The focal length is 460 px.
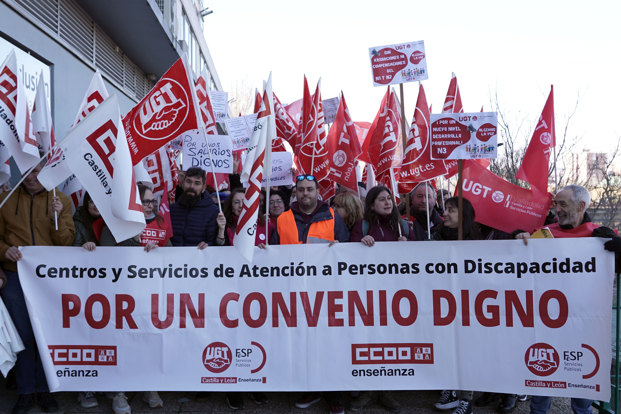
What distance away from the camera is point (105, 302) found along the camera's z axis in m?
4.00

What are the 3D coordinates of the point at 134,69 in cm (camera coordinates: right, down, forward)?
(-541, -423, 1426)

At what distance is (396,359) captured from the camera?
3.91 metres

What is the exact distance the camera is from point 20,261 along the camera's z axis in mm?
3941

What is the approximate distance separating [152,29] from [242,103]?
2712 centimetres

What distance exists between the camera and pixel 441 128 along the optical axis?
4.32 m

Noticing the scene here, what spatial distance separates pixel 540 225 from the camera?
14.5ft

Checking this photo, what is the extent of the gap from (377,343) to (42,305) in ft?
9.43

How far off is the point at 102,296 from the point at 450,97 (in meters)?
4.42

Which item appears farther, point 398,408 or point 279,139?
point 279,139

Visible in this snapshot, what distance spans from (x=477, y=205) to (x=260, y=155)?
2209 mm

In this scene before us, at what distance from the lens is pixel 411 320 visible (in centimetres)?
393

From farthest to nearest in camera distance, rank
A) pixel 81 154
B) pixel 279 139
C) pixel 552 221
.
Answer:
1. pixel 279 139
2. pixel 552 221
3. pixel 81 154

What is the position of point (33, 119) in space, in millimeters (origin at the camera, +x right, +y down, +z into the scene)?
(-2648, -833, 4441)

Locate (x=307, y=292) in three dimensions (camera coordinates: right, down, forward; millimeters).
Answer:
(-24, 739, 4004)

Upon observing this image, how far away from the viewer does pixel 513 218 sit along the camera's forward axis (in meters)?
4.42

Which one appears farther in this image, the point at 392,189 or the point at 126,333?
the point at 392,189

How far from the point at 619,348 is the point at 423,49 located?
146 inches

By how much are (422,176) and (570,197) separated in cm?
170

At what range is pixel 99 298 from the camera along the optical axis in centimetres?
401

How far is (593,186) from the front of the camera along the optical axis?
38.4 ft

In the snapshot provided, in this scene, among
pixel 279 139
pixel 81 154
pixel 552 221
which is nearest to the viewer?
pixel 81 154

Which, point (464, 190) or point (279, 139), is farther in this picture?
point (279, 139)
